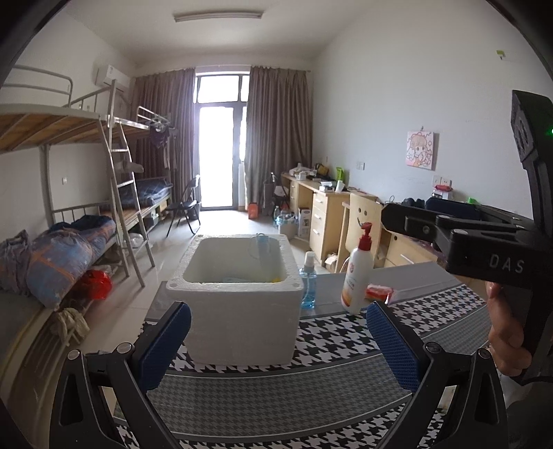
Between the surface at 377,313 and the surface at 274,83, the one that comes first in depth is the surface at 377,313.
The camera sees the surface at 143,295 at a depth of 146 cm.
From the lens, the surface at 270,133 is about 332 cm away.
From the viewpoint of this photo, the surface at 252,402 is 24 cm away.
